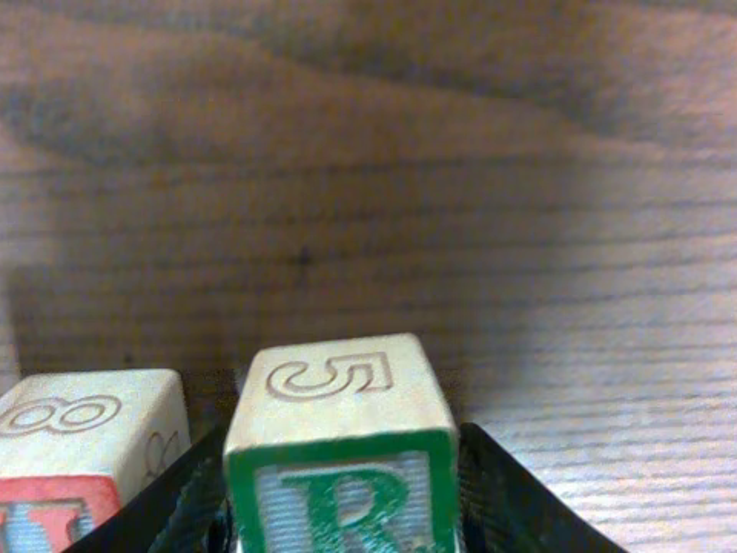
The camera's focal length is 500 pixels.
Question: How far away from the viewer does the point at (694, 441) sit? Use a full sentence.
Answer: The depth of the point at (694, 441) is 104 mm.

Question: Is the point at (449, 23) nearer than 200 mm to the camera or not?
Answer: yes

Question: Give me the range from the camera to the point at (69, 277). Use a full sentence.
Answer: The camera sees the point at (69, 277) at a depth of 84 mm.

